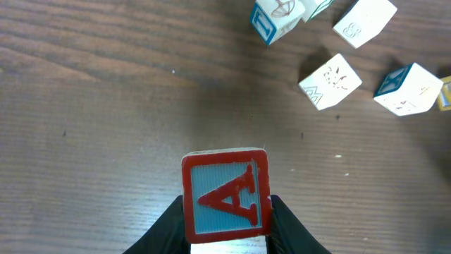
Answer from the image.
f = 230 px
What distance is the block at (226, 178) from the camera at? Approximately 7.8 cm.
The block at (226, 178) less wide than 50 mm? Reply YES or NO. YES.
